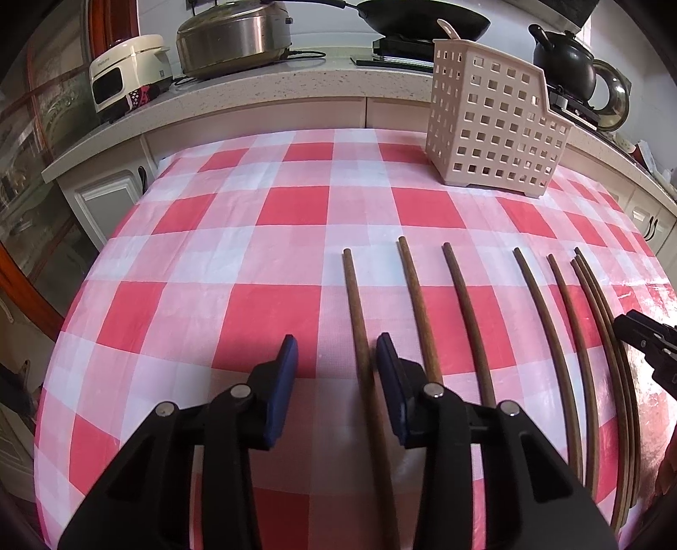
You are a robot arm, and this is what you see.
In camera coordinates, pixel (224,150) has a depth of 31.0 cm.
In camera coordinates, pixel (444,396) has a depth of 7.0 cm.
In camera coordinates, pixel (387,129) has a depth of 33.6 cm.
In camera coordinates, pixel (162,94) has a depth of 43.8 cm.
In camera coordinates, pixel (283,160) has a depth of 27.2 cm.
